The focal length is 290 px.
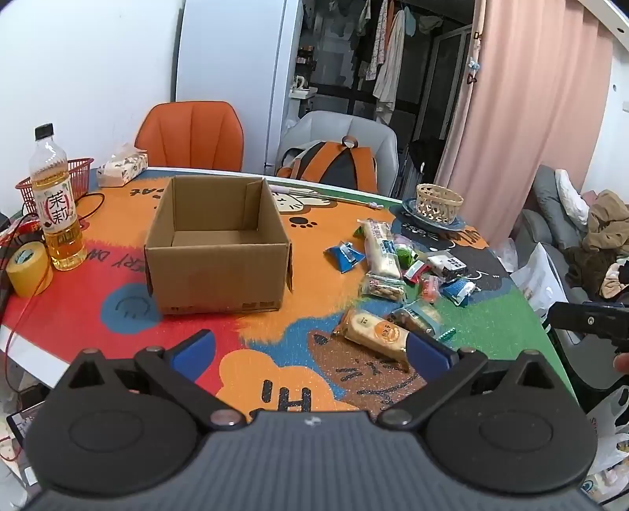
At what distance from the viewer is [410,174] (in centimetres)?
190.1

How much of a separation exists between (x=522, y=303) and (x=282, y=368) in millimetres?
454

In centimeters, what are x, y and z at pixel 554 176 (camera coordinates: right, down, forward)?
(186.9, -66.8, 161.8)

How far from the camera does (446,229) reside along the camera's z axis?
577 millimetres

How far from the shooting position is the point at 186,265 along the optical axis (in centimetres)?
27.5

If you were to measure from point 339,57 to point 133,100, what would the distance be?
2.753 metres

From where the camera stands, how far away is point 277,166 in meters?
1.071

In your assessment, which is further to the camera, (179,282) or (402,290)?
(402,290)

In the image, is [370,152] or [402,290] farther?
[370,152]

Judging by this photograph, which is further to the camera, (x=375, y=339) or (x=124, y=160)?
(x=124, y=160)

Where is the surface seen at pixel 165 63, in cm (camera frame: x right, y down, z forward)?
(-65.3, -88.2, 95.6)

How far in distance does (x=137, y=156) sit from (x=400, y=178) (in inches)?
70.66

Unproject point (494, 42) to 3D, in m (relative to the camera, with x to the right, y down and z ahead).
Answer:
(1.109, -1.340, 1.134)

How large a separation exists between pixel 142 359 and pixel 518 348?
18.24 inches

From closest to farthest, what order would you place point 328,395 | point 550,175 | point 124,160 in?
1. point 328,395
2. point 124,160
3. point 550,175

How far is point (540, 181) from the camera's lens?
1.651 meters

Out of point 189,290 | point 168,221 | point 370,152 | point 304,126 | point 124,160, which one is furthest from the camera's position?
point 304,126

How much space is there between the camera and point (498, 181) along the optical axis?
165.4 centimetres

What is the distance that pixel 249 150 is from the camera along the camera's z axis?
1259 mm

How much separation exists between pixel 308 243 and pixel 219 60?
107.5cm

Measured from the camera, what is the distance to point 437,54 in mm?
2448

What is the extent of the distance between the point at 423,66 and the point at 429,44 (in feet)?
1.010

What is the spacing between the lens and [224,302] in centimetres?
31.7
